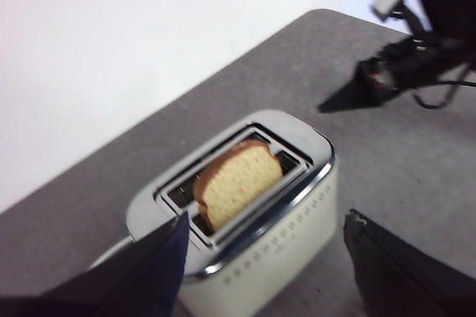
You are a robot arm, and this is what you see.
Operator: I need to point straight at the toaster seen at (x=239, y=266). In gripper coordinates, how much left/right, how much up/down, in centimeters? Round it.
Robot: Left by 3cm / down by 19cm.
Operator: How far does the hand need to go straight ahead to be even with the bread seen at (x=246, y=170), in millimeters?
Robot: 264mm.
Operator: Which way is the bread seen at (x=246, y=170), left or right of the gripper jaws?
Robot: Left.
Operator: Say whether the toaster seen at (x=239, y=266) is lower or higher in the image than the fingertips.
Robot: Lower.
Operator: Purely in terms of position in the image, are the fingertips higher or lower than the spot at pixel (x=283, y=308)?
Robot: Higher.
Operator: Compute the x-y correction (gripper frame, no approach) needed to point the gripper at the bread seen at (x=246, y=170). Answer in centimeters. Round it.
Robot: Left by 2cm / down by 10cm.
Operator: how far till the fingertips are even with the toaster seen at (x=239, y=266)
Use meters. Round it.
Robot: 0.21m.
